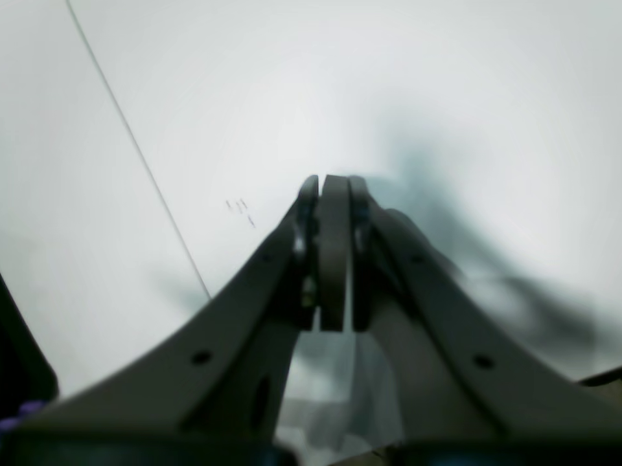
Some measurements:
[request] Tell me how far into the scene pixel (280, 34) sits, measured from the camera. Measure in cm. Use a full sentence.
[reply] The depth of pixel (280, 34) is 14.9 centimetres.
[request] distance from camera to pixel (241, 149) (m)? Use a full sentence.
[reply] The z-distance from the camera to pixel (241, 149) is 0.160 metres.
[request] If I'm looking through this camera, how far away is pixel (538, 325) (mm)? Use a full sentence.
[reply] Pixel (538, 325) is at a depth of 132 millimetres.
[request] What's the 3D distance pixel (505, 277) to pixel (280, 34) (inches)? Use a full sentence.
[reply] Measured in 3D, the distance from pixel (505, 277) to pixel (280, 34) is 5.3 inches.
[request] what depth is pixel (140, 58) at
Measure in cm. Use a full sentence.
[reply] The depth of pixel (140, 58) is 17.0 centimetres.
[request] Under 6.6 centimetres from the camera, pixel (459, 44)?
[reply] Nope.
